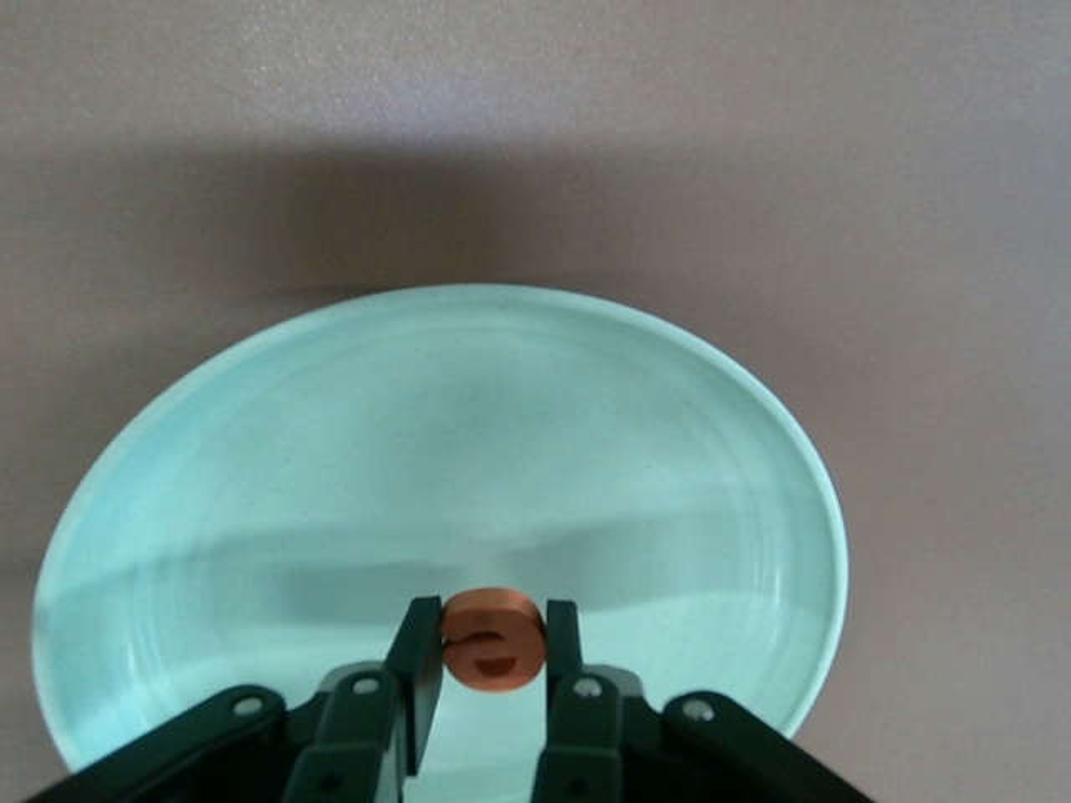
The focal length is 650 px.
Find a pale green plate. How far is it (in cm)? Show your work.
Pixel: (392, 447)
Opposite edges: (55, 536), (834, 500)
Apparent size = √((834 − 55)² + (536 − 500)²) = 780 px
Physical size ≈ 17.3 cm
Depth = focal length × physical size / apparent size = 650 × 17.3 / 780 = 14.4 cm
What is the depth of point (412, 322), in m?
0.14
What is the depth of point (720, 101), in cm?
14.3
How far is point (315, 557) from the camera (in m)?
0.17
